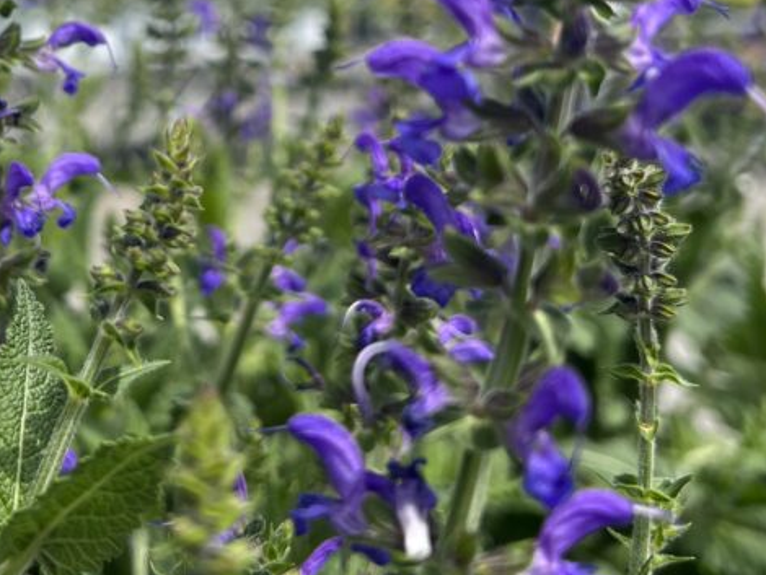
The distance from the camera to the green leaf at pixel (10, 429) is 0.601 m.
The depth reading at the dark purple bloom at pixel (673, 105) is 0.481 m.
